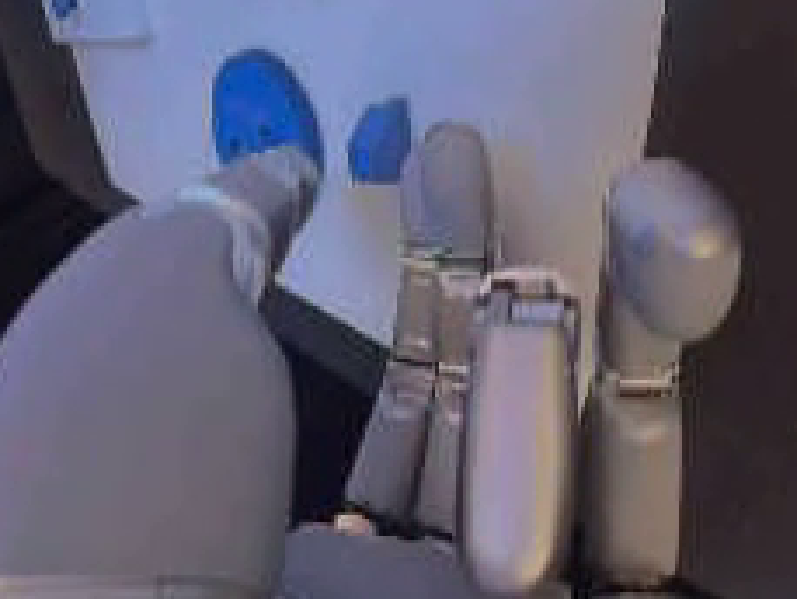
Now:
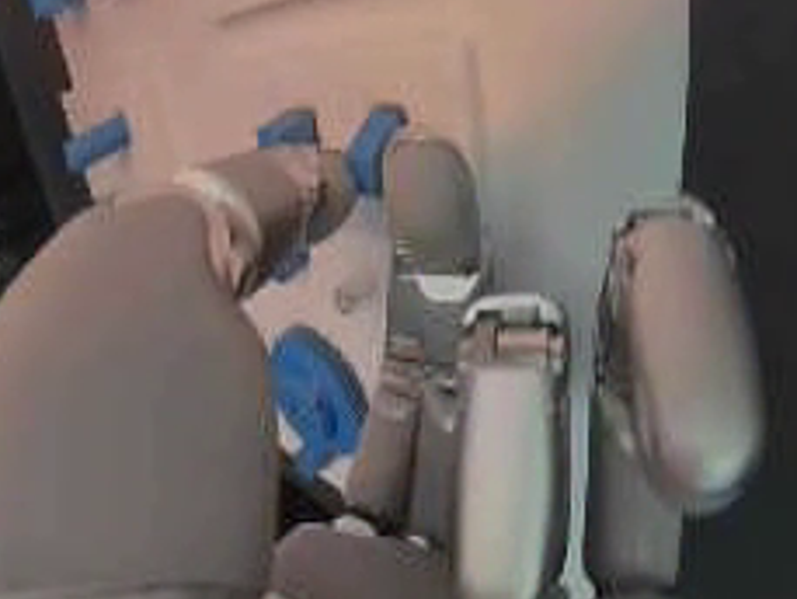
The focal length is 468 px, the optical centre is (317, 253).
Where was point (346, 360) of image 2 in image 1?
[295, 67]
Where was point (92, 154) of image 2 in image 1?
out of view
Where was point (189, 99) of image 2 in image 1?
out of view
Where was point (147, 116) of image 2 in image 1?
out of view
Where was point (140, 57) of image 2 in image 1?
out of view
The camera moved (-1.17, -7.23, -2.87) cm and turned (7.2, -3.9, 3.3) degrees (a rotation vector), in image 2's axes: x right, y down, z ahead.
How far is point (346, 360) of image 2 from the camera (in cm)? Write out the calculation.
Same point in image 1: (295, 67)
Lens distortion: too large to triangulate
Estimated depth: about 20.6 cm
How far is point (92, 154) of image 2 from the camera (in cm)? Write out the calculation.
Same point in image 1: out of view, so can't triangulate
Estimated depth: about 24.0 cm
